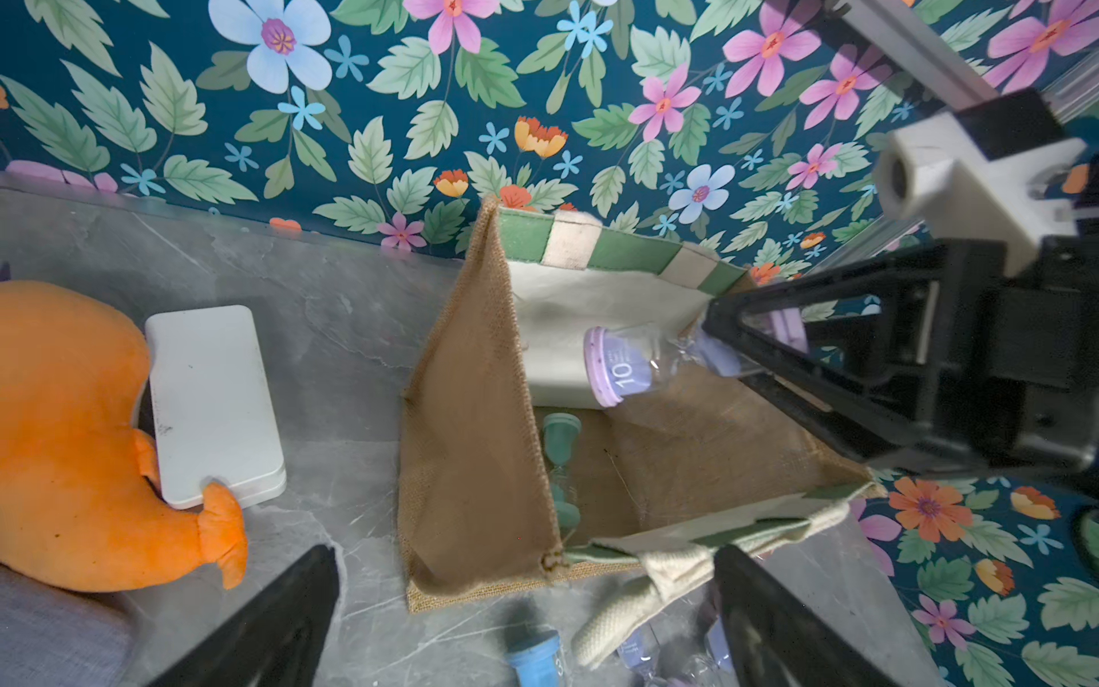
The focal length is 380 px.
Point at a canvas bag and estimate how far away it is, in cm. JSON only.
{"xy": [696, 470], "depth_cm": 36.9}
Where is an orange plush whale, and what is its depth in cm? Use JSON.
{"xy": [89, 530], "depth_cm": 21.4}
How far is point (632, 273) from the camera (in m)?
0.307
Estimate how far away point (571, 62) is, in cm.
37.4
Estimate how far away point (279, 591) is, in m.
0.075
